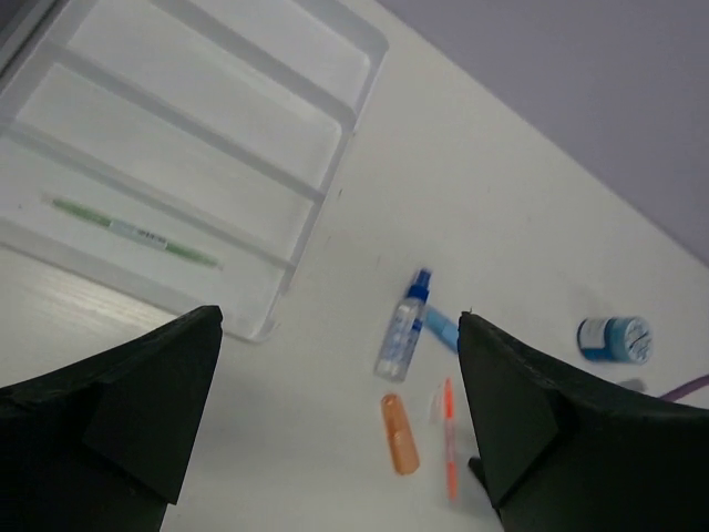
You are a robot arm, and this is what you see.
Operator: tool tip to the green pen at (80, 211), distance please
(in centimeters) Digits only.
Robot: 31.6
